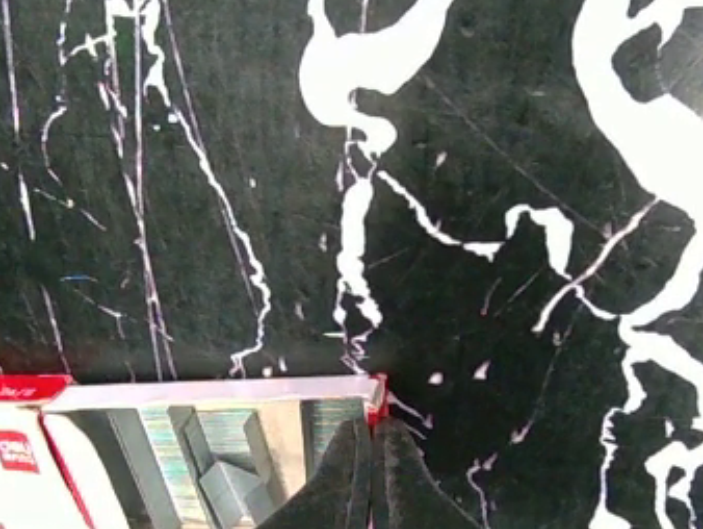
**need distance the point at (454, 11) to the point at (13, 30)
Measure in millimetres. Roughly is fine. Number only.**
72

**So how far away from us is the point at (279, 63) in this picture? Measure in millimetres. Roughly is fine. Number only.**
126

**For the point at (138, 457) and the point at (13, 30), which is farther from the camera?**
point at (138, 457)

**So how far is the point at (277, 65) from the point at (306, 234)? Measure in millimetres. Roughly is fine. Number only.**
27

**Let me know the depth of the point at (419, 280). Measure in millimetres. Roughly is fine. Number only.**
135

